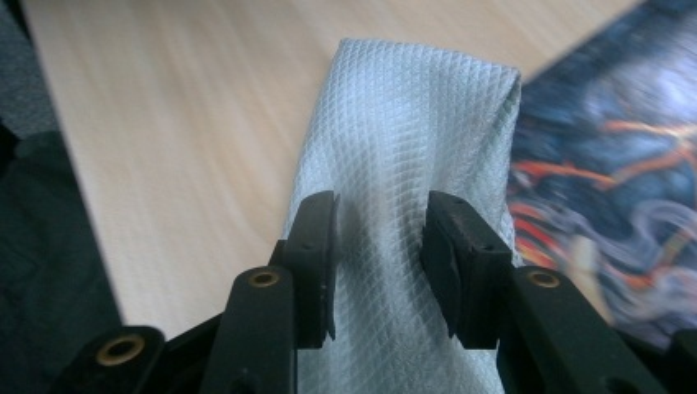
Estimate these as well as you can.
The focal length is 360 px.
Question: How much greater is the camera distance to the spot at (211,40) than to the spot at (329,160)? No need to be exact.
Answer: 6 cm

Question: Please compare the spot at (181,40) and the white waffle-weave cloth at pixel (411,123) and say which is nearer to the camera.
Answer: The white waffle-weave cloth at pixel (411,123)

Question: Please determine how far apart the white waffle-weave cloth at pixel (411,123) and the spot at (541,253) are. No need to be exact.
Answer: 6 cm

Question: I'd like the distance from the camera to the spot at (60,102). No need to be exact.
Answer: 15 cm

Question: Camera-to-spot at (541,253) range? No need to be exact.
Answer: 11 cm

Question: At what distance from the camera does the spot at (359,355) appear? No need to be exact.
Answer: 9 cm

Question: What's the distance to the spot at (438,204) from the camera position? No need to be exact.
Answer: 9 cm

